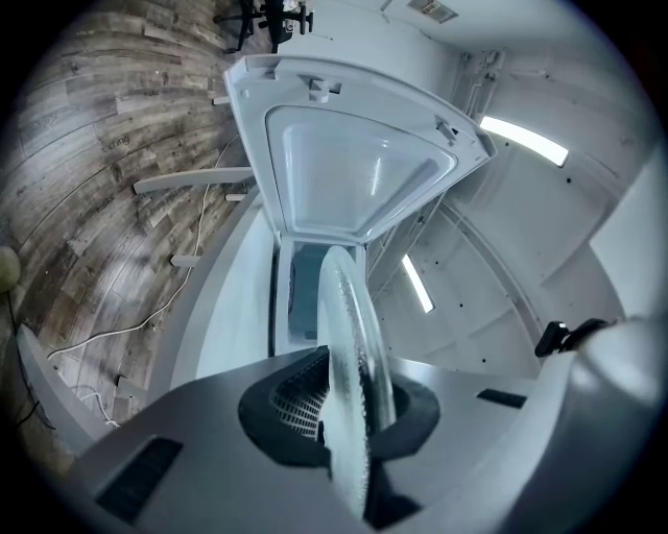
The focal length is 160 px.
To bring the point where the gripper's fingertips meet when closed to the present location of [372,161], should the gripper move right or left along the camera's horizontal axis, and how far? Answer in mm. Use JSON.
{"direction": "right", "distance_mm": 33}

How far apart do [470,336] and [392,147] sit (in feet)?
10.94

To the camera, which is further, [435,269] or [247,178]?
[435,269]

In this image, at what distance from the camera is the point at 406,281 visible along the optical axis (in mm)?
3762

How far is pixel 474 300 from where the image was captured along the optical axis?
2125 mm

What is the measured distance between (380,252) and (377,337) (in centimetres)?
405.0

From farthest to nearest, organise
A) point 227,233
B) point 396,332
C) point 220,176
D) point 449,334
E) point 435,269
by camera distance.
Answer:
point 396,332 > point 435,269 > point 449,334 > point 220,176 > point 227,233

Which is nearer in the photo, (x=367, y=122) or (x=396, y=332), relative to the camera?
(x=367, y=122)

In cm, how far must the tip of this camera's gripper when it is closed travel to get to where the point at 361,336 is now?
3.9

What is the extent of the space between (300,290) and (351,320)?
0.56m

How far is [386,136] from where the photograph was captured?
10.9 cm

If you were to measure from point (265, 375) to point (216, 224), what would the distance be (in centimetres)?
152.7

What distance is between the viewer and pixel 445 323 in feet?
8.71

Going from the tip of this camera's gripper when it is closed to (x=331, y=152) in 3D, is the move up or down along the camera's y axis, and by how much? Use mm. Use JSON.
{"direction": "up", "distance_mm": 169}

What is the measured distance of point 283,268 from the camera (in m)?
0.38

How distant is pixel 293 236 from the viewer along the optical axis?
1.250ft

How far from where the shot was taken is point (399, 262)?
3.62 m

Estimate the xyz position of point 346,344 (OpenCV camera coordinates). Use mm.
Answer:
(7, 44, 85)

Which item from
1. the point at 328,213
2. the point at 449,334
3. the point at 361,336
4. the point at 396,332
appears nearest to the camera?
the point at 361,336

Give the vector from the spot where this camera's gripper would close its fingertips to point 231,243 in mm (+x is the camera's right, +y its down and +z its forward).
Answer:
(-140, -84, 71)

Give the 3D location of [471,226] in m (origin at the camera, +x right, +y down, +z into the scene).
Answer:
(2.247, -0.665, 2.041)

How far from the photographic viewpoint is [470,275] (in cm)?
222.9

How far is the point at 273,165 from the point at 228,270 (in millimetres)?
125

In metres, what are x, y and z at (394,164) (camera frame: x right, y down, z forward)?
(0.066, -0.113, 0.148)

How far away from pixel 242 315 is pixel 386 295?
4.71 meters

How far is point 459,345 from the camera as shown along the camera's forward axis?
2267mm

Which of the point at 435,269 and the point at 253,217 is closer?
the point at 253,217
